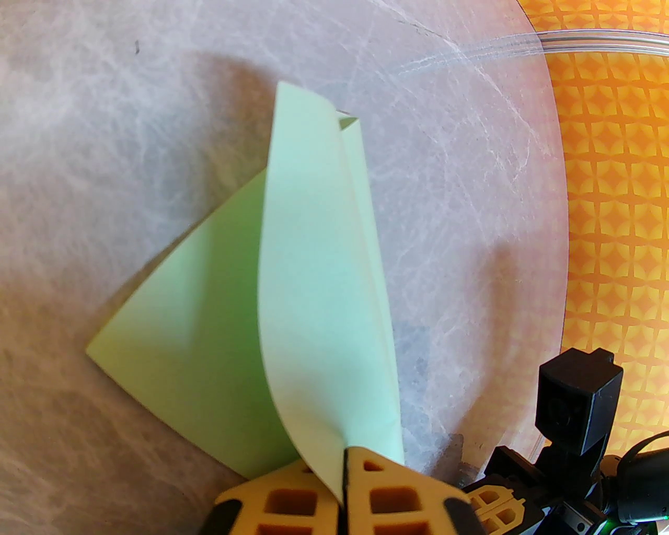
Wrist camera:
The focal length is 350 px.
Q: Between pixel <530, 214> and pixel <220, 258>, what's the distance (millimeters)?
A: ~257 mm
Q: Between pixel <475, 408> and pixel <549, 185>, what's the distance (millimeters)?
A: ~267 mm
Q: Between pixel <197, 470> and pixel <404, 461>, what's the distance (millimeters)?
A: ~95 mm
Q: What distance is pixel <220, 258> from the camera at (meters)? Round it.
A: ~0.07 m
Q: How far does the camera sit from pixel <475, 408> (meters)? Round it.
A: ~0.19 m
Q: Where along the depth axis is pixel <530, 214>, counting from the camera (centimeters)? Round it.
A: ~24 cm
